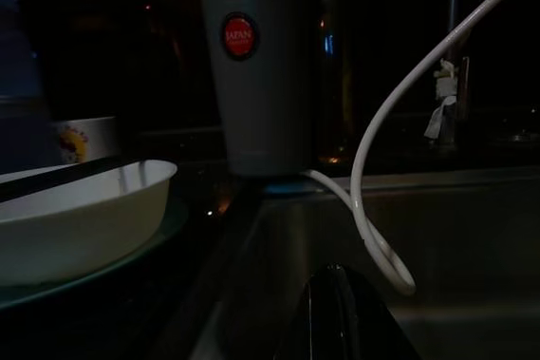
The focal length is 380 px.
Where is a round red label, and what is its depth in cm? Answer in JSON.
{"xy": [239, 34], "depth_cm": 41.2}
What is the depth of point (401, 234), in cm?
49.2
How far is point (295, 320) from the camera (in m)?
0.089
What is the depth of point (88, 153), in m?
0.531
